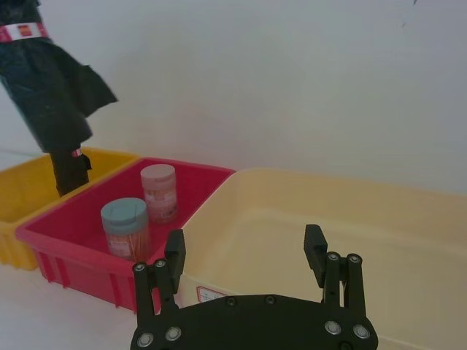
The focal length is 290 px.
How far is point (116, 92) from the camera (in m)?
0.558
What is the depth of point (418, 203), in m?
0.386
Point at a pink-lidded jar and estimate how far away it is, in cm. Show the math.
Location: (157, 178)
Opposite edges: (157, 165), (164, 222)
Size in the image = sqrt((164 - 157)^2 + (222 - 165)^2) = 57 px
Real size: about 8.5 cm
Depth = focal length * real size / size in the image = 290 * 8.5 / 57 = 43.2 cm
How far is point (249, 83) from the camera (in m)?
0.471
